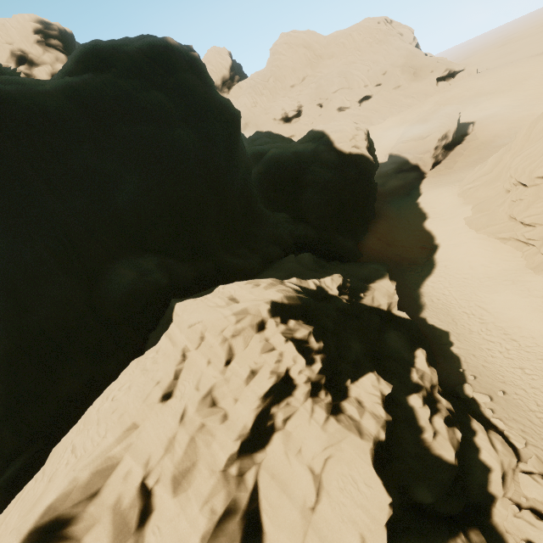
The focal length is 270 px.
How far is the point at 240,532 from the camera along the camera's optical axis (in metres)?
7.62

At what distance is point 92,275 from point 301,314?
14130mm

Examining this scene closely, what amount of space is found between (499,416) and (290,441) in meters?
11.9

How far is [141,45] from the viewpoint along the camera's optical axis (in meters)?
21.9

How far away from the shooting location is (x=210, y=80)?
2380 centimetres

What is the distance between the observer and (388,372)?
13.8m

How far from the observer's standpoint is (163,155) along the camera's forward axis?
19.2 meters

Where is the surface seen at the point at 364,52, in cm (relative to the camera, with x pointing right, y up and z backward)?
(2037, 4809, -5953)

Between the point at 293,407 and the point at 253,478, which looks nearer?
the point at 253,478

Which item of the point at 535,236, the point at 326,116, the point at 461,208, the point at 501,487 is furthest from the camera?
the point at 326,116

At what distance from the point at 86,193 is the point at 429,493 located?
25.7 metres

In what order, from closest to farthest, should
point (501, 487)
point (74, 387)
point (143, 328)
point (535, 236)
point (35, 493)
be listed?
point (35, 493) < point (501, 487) < point (74, 387) < point (143, 328) < point (535, 236)

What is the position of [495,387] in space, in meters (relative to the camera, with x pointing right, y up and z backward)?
(12.54, -6.50, -15.23)

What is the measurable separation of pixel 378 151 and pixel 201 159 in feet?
132

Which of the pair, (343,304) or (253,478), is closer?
(253,478)

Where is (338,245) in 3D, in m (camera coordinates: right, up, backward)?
(7.18, 2.79, -29.25)

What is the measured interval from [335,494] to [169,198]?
1834cm

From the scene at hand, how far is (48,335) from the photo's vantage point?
14.1m

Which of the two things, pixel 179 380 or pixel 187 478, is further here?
pixel 179 380

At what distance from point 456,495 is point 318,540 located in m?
5.93

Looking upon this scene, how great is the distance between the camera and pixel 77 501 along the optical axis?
7.22 metres

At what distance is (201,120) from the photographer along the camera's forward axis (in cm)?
2167

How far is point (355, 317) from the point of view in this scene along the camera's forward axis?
55.7 ft
